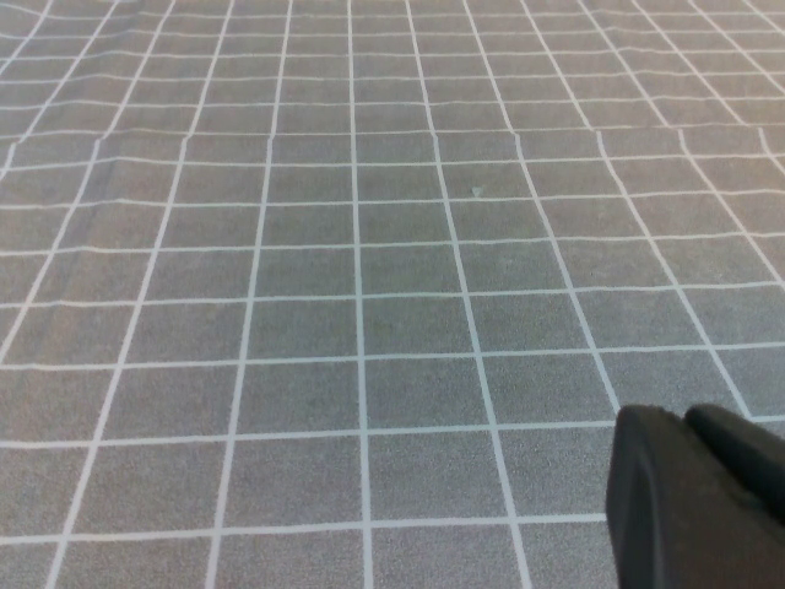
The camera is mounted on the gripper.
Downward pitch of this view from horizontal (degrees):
40
